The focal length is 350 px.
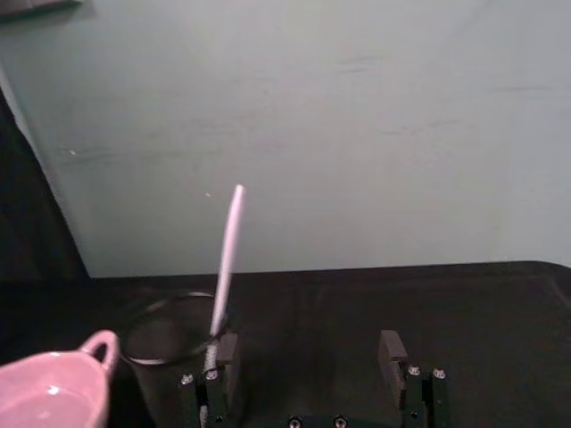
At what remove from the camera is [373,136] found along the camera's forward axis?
737mm

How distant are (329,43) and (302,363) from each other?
0.585 meters

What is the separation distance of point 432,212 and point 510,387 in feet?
1.660

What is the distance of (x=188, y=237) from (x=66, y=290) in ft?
1.158

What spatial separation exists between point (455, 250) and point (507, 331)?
1.542 ft

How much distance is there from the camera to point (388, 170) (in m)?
0.761

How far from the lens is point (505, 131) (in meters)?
0.694

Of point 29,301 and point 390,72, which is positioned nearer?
point 29,301

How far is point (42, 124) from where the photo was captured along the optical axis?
2.770 feet

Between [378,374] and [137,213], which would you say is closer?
[378,374]

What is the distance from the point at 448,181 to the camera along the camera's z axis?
750 mm

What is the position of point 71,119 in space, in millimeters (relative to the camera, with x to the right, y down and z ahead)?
(-506, -226, 827)

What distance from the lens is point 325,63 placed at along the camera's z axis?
2.283ft

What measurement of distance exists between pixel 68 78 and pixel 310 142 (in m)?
0.567

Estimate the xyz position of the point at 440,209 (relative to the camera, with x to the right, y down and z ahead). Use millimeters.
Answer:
(346, -11, 778)

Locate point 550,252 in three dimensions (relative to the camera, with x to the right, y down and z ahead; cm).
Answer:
(59.6, 8.5, 78.1)

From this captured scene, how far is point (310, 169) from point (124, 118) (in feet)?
1.453

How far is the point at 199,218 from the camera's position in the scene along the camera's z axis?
0.876m

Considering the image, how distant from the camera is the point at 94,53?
2.483ft

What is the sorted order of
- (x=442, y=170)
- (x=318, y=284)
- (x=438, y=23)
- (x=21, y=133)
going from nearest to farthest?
(x=318, y=284)
(x=438, y=23)
(x=442, y=170)
(x=21, y=133)

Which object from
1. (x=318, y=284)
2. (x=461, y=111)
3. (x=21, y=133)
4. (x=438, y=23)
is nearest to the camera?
(x=318, y=284)

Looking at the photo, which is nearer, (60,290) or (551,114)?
(60,290)

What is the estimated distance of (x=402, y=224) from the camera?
804 millimetres
